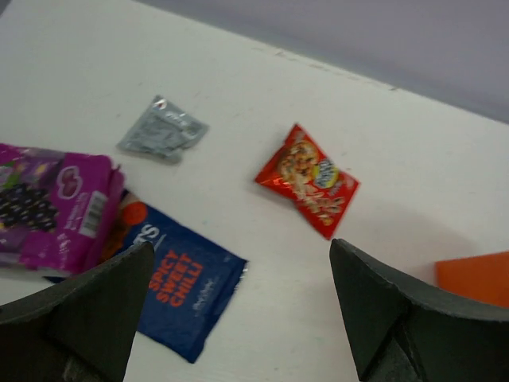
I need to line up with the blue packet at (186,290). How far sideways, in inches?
Should be 3.1 in to the left.
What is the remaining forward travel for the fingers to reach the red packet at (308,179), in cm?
22.7 cm.
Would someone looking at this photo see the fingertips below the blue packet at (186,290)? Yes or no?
No.
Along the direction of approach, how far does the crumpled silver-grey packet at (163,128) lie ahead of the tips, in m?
0.283 m more.
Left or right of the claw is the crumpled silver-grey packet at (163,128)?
Looks like left.
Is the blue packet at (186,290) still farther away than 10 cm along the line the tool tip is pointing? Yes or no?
no
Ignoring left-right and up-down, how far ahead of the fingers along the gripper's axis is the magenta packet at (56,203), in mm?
124 mm ahead.
